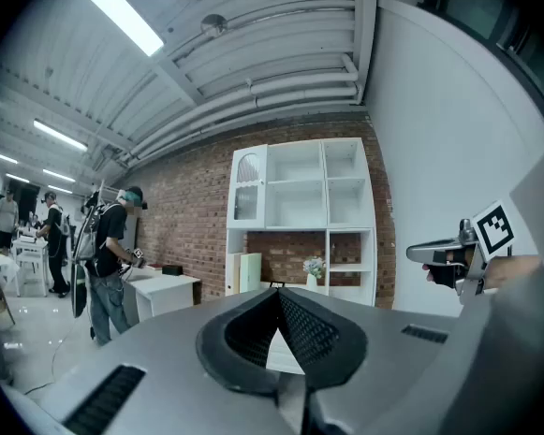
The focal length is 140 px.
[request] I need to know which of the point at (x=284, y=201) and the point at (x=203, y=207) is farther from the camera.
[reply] The point at (x=203, y=207)
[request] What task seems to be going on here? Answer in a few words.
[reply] Recording demonstrations with handheld grippers
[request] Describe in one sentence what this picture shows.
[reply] A wide-angle view past a gripper's dark jaws shows a bright room with a white shelving cabinet against a brick wall, a second handheld gripper with a black-and-white marker on the right, and people standing on the left.
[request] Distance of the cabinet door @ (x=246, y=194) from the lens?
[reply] Approx. 3.3 feet
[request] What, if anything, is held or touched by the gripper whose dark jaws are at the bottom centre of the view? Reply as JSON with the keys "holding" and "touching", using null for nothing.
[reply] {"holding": null, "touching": null}
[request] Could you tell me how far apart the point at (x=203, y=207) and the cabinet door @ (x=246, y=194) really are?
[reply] Approx. 2.5 feet
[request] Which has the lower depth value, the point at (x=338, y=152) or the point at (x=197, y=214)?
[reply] The point at (x=338, y=152)
